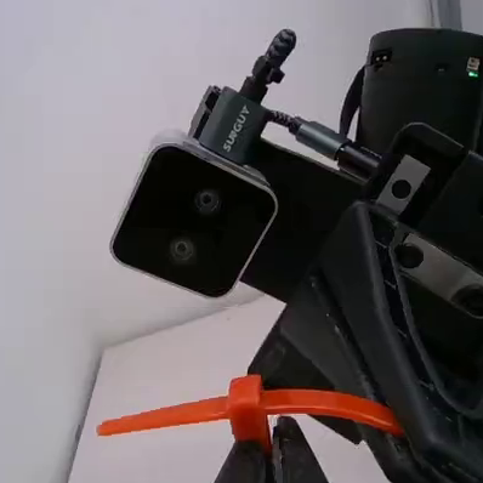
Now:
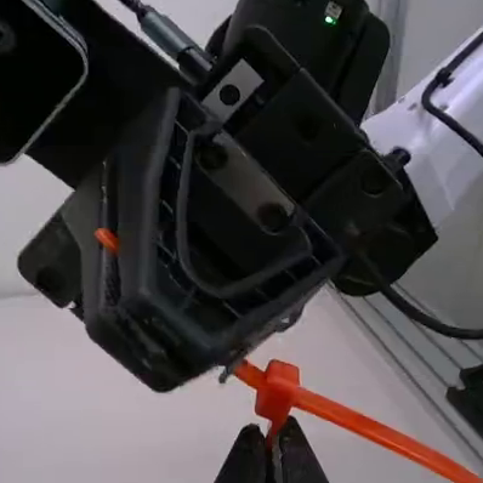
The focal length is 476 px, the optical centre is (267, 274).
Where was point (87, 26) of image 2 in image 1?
moved
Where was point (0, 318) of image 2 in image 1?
[151, 352]
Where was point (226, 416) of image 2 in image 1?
hidden
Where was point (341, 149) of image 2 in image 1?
moved
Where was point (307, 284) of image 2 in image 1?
moved
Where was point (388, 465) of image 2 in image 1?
out of view
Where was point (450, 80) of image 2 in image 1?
moved
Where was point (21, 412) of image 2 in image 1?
[188, 429]
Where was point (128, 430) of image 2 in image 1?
hidden
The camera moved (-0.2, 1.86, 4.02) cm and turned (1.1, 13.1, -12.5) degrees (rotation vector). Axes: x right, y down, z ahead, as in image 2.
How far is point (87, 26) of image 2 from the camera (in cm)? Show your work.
Match in image 1: it moved, so can't triangulate
Depth by eye: about 14.5 cm
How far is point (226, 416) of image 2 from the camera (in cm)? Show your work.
Match in image 1: hidden, so can't triangulate
Depth by eye: about 58.7 cm
